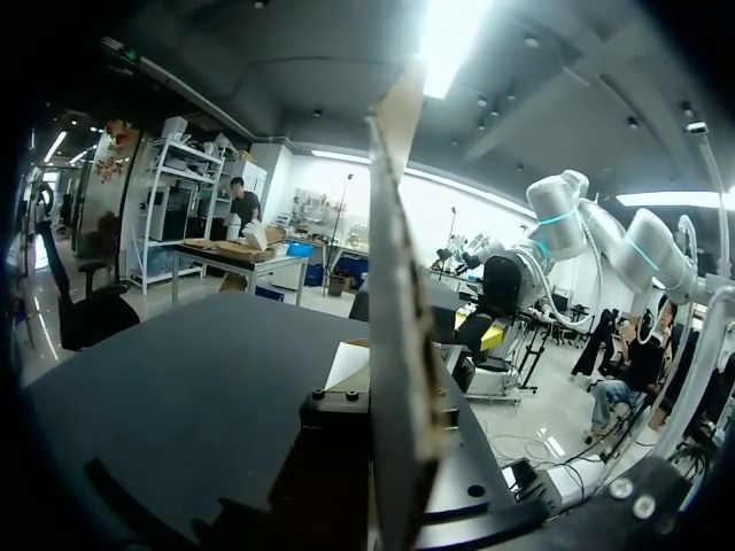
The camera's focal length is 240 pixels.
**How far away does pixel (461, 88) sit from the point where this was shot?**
2.19 metres

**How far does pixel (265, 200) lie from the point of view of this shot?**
3.84 metres

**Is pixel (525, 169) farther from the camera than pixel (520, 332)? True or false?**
true

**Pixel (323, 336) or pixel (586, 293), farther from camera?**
pixel (586, 293)

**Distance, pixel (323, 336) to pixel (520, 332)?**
1.79 metres

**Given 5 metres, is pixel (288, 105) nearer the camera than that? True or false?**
true

